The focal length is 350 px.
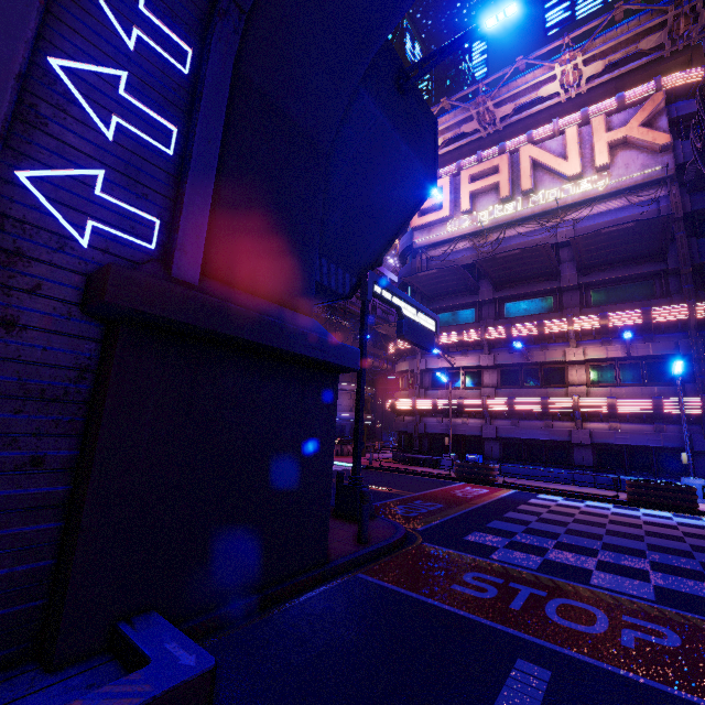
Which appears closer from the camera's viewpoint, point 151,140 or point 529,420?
point 151,140

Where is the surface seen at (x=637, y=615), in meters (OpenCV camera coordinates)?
(4.39, 4.05, 5.44)

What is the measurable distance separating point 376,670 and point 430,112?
1465 centimetres

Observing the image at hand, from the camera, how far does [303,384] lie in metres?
6.12

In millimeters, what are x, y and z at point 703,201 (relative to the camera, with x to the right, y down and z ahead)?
(18615, -8036, 18703)

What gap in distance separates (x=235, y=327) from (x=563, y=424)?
70.1 ft

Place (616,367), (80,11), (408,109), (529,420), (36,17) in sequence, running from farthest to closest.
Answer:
(529,420) > (616,367) > (408,109) > (80,11) > (36,17)

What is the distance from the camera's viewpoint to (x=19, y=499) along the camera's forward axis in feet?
11.3

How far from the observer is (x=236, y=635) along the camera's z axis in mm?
4332

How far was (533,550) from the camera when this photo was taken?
8289mm

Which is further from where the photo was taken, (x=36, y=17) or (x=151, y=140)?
(x=151, y=140)

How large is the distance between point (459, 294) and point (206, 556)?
24317 millimetres

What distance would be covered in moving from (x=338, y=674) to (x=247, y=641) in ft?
3.96

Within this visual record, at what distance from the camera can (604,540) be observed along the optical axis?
9.48m

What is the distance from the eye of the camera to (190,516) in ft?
14.4

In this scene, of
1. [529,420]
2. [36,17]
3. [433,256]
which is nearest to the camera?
[36,17]

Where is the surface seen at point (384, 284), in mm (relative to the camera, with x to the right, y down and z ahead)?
(1082, -2257, 11742)

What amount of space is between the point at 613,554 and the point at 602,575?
184 cm

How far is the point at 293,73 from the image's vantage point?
677 centimetres

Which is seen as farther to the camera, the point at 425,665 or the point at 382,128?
the point at 382,128

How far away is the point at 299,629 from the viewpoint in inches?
178

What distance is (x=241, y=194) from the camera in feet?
19.5

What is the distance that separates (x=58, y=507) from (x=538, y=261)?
2343 centimetres
